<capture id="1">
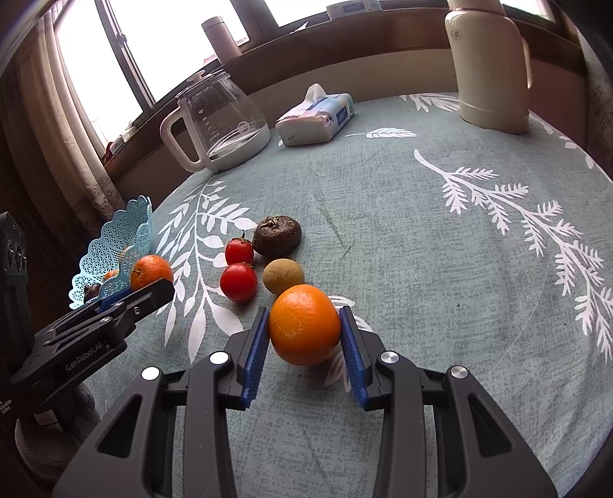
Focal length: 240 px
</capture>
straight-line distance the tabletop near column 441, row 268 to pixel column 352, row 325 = 77 millimeters
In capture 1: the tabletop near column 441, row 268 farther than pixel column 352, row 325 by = 33 millimeters
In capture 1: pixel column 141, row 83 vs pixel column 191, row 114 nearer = Pixel column 191, row 114
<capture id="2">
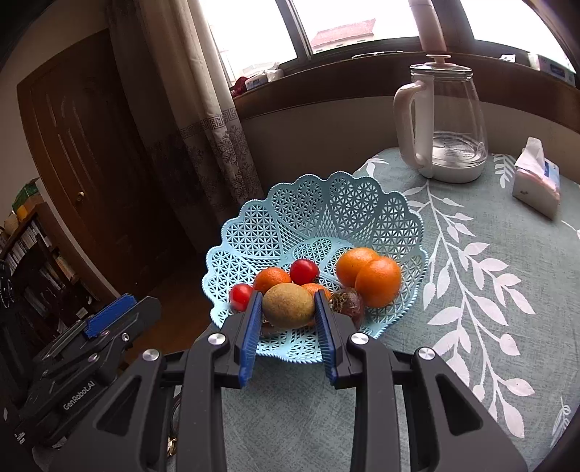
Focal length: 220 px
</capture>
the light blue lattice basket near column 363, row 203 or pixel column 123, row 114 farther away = Pixel column 123, row 114
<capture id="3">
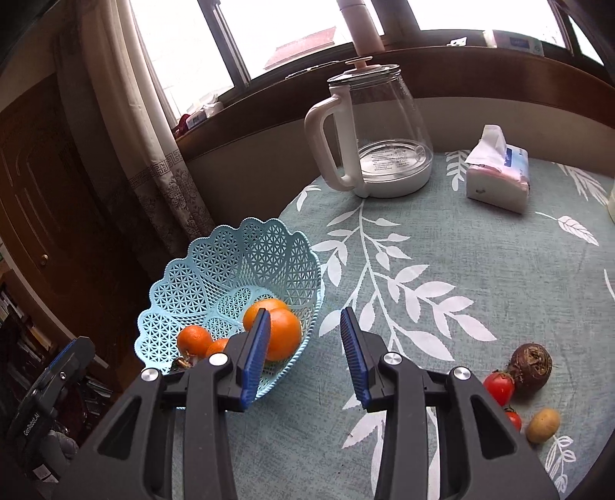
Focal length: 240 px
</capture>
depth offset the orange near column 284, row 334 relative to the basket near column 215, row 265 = -122 millimeters
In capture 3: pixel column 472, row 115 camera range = 339 millimeters
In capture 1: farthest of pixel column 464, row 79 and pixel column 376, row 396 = Pixel column 464, row 79
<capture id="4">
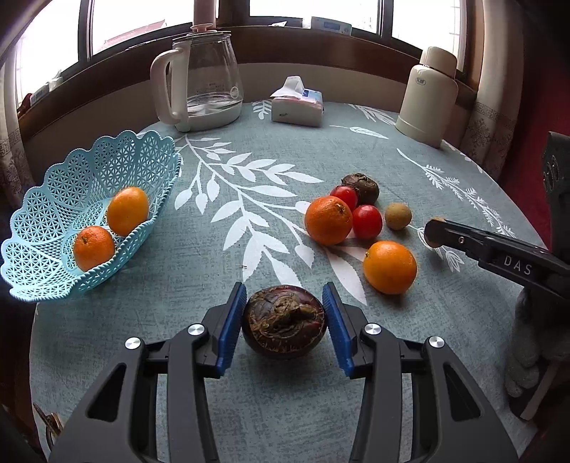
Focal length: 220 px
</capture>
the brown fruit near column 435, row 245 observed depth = 156 millimeters
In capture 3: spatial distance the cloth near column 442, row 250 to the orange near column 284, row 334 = 182 millimeters
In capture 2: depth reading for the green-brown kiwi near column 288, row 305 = 109 millimeters
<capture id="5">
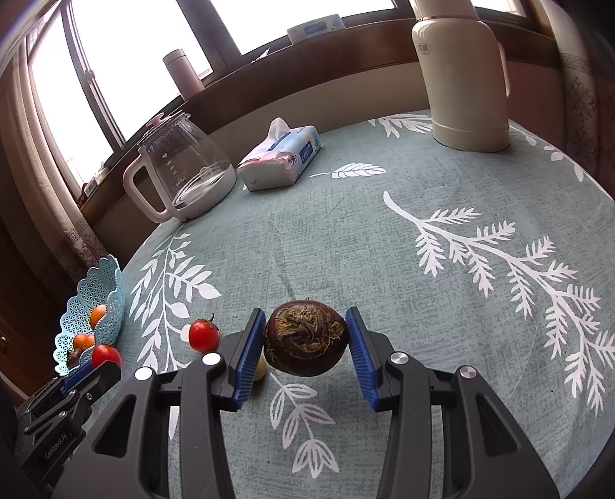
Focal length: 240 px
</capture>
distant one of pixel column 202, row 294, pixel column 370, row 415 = Pixel column 202, row 294
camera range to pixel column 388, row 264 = 169 millimeters
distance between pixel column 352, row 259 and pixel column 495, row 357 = 129 millimeters
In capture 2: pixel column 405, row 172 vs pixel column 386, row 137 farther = Pixel column 386, row 137
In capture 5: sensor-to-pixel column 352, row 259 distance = 187 millimeters
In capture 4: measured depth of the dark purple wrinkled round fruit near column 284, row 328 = 95 millimeters
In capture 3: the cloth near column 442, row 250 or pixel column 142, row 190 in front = The cloth near column 442, row 250
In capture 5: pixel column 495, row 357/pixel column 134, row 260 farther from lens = Pixel column 134, row 260
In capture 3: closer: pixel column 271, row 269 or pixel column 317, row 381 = Pixel column 317, row 381
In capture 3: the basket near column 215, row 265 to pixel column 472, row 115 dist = 558 millimeters
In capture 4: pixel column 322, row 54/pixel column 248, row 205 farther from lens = Pixel column 322, row 54
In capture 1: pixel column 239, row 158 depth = 415 millimeters
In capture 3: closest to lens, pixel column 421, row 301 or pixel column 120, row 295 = Pixel column 421, row 301
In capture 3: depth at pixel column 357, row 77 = 235 millimeters
